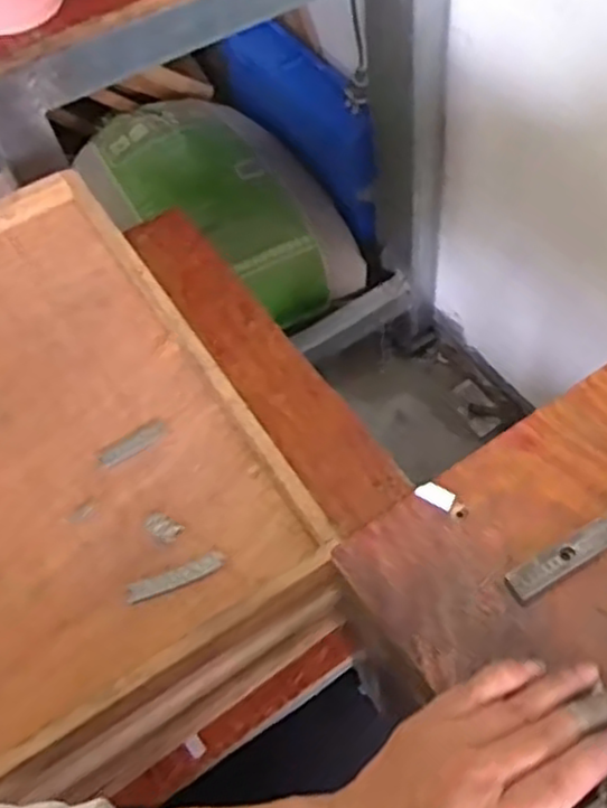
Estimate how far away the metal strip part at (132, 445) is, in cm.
52.5
